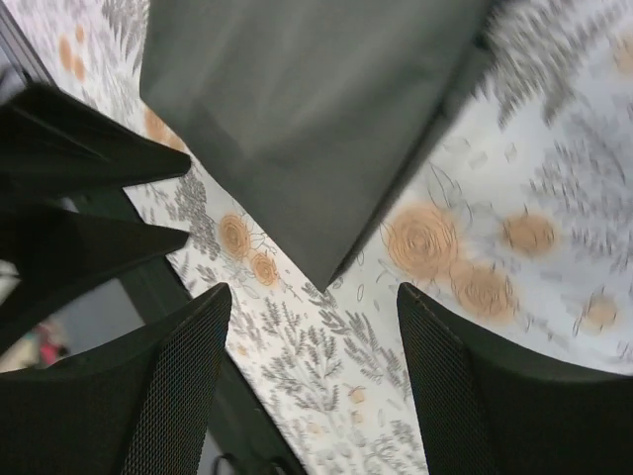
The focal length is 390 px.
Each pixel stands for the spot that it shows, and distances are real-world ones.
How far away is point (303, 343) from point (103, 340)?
47.7cm

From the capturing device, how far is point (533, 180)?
0.18 metres

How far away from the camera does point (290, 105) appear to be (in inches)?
8.97

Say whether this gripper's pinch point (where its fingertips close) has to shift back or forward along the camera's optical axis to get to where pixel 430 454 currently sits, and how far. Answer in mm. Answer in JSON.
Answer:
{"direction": "back", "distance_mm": 43}

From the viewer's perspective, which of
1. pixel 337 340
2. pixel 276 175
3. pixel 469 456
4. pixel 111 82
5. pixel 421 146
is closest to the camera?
pixel 469 456

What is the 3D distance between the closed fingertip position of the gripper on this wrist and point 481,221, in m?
0.10

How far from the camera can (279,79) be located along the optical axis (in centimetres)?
23.1

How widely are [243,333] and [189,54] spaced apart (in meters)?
0.23

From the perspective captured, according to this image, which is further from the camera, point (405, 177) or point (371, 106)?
point (405, 177)

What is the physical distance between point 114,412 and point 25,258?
0.19 metres

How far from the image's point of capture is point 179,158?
196mm

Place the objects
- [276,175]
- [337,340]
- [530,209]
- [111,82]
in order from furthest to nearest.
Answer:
[111,82]
[337,340]
[276,175]
[530,209]

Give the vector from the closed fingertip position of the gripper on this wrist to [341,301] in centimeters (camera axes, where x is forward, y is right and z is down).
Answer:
(12.0, 1.9, 2.2)

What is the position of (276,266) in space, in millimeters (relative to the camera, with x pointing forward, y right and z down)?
(306, -32, 19)

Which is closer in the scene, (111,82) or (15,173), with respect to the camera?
(15,173)

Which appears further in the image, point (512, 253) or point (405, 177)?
point (405, 177)

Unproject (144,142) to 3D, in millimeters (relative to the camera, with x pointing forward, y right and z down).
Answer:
(197, -88, -51)

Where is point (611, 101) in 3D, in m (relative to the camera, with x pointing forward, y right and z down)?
(0.152, 0.117, -0.056)

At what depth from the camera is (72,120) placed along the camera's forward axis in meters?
0.19

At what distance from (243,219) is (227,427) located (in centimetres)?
24.6

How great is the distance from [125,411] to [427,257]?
0.18 meters

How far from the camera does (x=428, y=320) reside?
108 millimetres

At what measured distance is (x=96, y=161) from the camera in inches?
6.97

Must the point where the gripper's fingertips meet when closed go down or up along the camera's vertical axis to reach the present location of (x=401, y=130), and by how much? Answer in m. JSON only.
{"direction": "up", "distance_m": 0.073}

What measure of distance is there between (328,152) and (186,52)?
0.14 metres

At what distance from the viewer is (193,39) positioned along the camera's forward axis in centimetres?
26.9

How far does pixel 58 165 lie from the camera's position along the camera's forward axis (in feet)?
0.55
